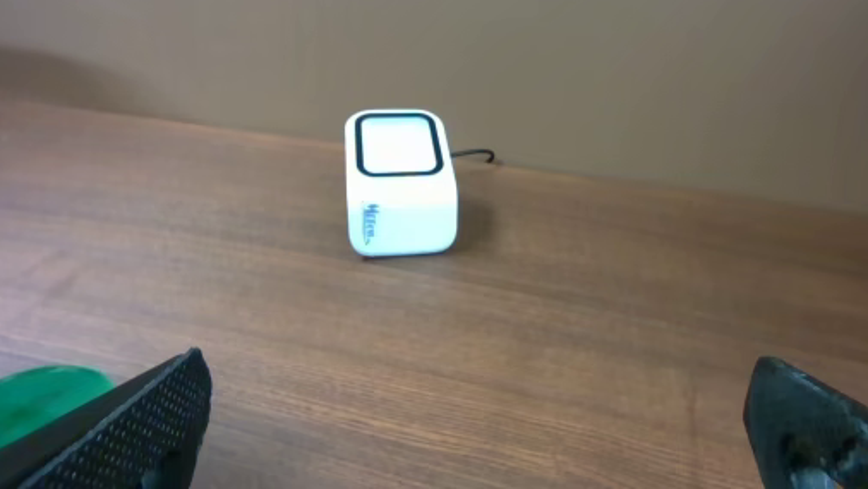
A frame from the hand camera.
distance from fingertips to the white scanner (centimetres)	36.0
